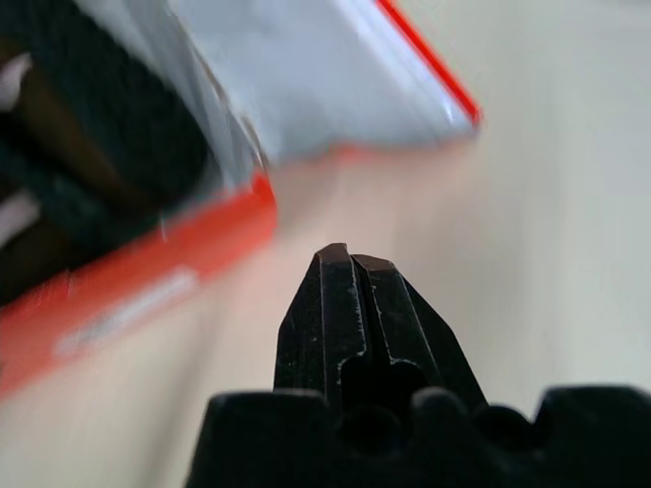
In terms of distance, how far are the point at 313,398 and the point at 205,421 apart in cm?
1.5

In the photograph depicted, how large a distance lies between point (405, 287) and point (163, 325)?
0.140 m

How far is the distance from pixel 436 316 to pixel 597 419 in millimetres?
27

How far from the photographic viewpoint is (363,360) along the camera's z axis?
62mm

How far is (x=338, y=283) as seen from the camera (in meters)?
0.076

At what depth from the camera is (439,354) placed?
0.064 metres

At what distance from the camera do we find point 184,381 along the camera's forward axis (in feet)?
0.577

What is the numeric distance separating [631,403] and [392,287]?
0.038 meters

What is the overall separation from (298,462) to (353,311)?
27mm

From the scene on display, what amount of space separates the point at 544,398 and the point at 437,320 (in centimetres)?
2.0

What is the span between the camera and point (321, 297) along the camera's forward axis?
73mm

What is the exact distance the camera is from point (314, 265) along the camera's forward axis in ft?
0.269

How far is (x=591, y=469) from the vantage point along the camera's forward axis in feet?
0.157

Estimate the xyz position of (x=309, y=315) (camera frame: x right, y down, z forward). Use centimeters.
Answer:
(-0.2, 1.3, 7.0)

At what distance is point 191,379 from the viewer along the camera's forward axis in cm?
17.6

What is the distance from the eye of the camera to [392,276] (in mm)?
79

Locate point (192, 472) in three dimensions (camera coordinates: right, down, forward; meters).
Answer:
(-0.015, 0.027, 0.047)

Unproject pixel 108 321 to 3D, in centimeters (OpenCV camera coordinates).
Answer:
(-8.8, 3.3, 16.4)
